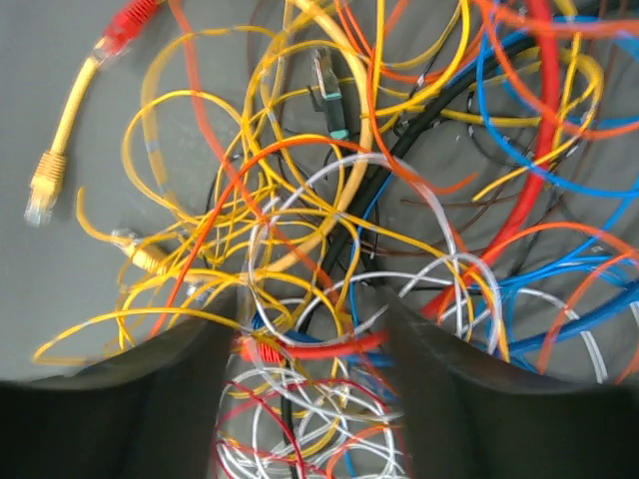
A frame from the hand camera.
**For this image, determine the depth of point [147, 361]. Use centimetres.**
About 8 cm.

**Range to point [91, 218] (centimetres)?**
About 24 cm.

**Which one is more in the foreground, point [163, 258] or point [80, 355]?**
Point [163, 258].

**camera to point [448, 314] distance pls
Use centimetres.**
About 17 cm.

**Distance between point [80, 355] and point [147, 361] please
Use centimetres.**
About 23 cm.

